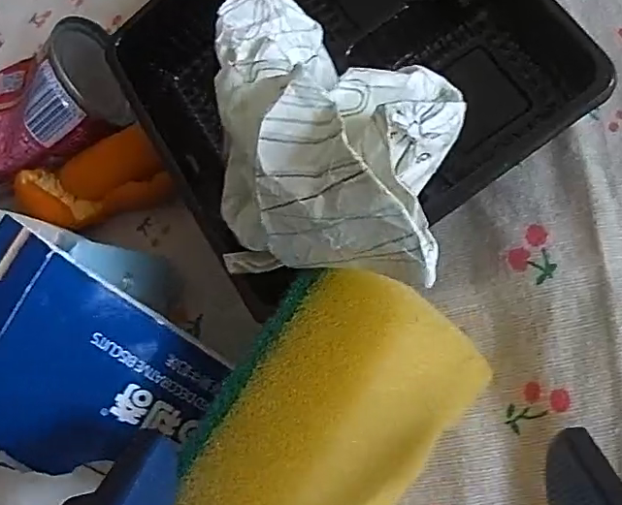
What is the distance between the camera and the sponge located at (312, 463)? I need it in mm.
111
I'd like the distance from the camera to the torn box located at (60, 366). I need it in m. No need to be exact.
0.13
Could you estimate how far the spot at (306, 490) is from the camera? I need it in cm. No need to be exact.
11
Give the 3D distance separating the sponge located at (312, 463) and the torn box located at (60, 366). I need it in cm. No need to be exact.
6
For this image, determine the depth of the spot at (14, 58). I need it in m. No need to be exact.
0.29
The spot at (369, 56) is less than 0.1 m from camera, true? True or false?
false
